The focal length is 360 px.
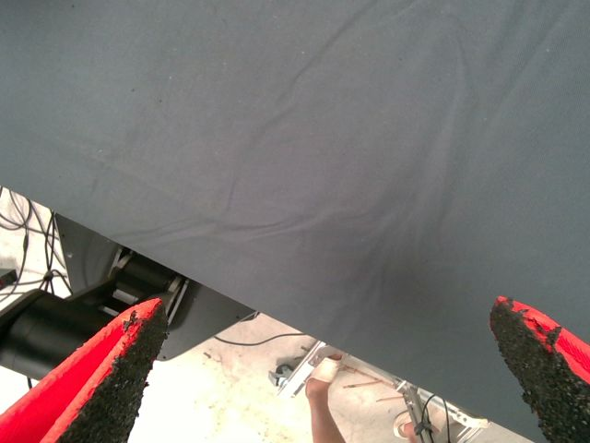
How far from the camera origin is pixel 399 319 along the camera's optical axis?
1.170ft

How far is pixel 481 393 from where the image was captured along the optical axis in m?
0.38

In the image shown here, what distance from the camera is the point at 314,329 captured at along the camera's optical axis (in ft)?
1.19

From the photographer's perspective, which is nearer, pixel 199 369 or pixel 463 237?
pixel 463 237

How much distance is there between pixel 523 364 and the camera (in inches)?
3.34

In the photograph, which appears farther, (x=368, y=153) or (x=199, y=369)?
(x=199, y=369)

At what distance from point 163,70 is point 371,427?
144.4cm

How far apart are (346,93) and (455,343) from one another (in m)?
0.27

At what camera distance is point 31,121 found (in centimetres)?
30.8

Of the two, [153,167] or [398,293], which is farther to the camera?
[398,293]

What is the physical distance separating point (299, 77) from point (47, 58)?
21.3 cm

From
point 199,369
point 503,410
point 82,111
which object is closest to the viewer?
point 82,111

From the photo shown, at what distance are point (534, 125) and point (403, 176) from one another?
118 millimetres

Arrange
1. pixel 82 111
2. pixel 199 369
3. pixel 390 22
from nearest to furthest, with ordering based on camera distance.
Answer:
pixel 390 22 < pixel 82 111 < pixel 199 369

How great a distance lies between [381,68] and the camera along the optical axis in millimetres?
293

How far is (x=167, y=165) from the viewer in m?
0.32

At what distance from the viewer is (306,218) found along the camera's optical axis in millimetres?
332

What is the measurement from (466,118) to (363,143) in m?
0.09

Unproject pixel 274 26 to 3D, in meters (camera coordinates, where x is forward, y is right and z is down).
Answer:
(0.286, -0.022, -0.155)

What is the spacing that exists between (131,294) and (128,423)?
2.717 ft

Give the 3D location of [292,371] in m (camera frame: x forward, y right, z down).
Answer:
(1.253, -0.029, 0.549)

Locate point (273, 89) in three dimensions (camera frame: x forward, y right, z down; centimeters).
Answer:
(30.1, -2.3, -10.8)

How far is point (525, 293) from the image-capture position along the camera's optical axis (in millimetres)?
348
